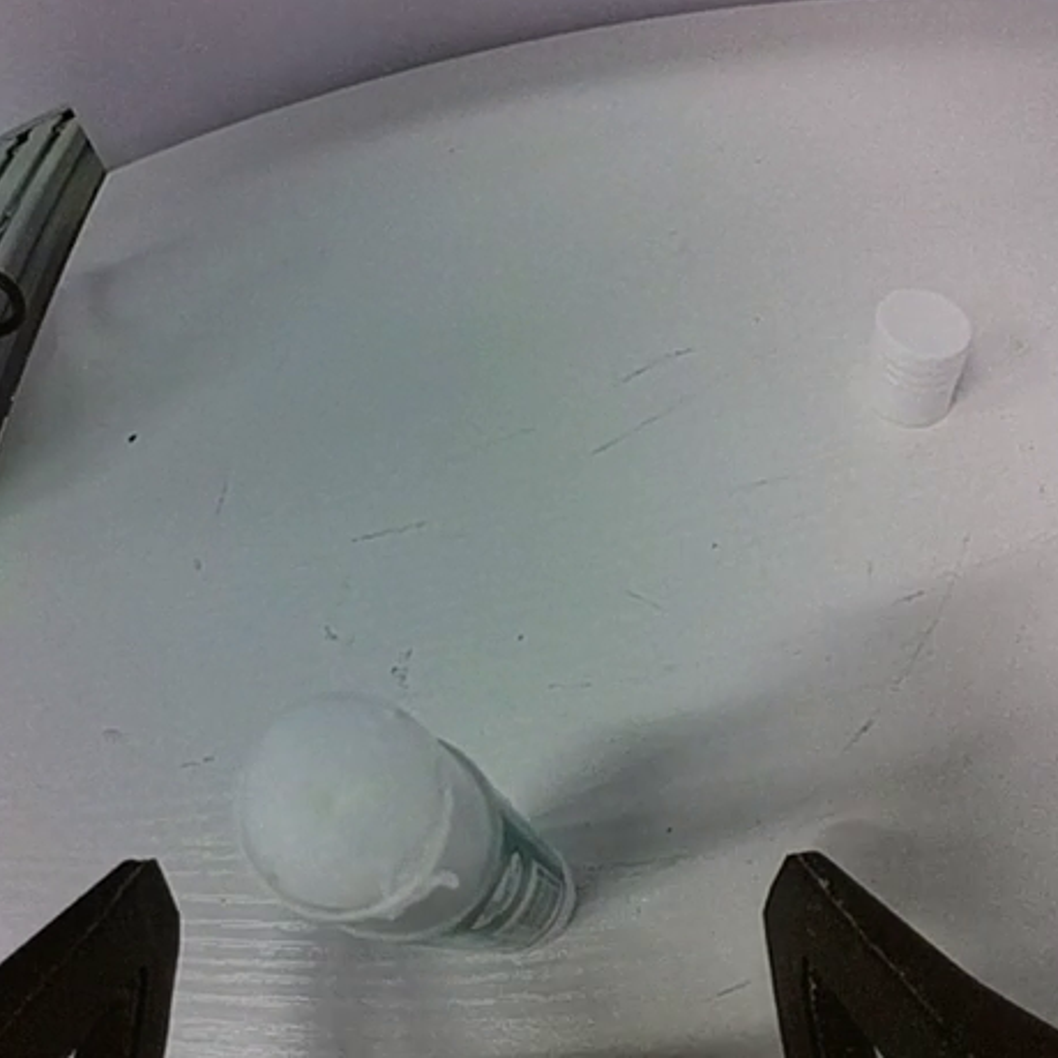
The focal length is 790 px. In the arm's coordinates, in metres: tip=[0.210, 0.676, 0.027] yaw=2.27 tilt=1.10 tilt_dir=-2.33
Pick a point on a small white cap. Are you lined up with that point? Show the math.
Small white cap: pixel (920, 333)
Going straight down, the gripper lands at: (471, 910)
Offset right in the image ~ 0.089 m
Offset up in the image ~ 0.092 m
Image right, in the arm's axes = (cos(yaw), sin(yaw)) = (cos(2.27), sin(2.27)) = (-0.644, 0.765)
Image up, in the arm's axes = (-sin(yaw), cos(yaw)) = (-0.765, -0.644)
Move = offset right * image right + offset up * image up = 0.089 * (-0.644, 0.765) + 0.092 * (-0.765, -0.644) = (-0.128, 0.009) m
Goal = tip + move = (0.210, 0.676) + (-0.128, 0.009) = (0.082, 0.685) m
Length of the move = sqrt((-0.128)**2 + 0.009**2) = 0.128 m
Lined up (within 0.02 m)? 0.128 >= 0.02, so no
